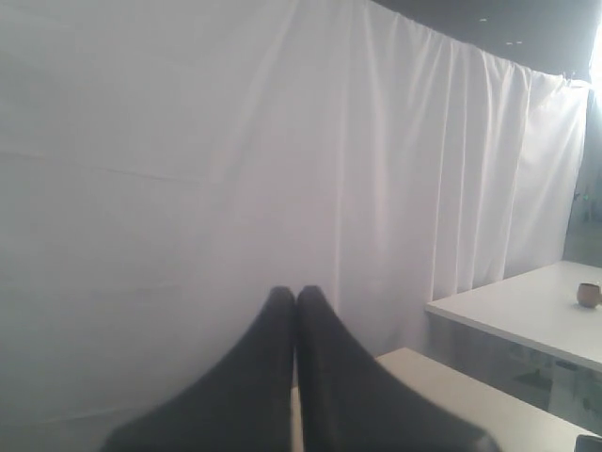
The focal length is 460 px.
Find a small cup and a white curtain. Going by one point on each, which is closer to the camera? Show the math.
Small cup: pixel (588, 295), depth ~ 160.6 cm
White curtain: pixel (235, 141), depth ~ 99.1 cm
Comparison: 99.1 < 160.6
Closer: white curtain
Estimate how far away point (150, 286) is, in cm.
94.3
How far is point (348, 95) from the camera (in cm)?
115.6
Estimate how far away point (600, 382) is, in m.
1.32
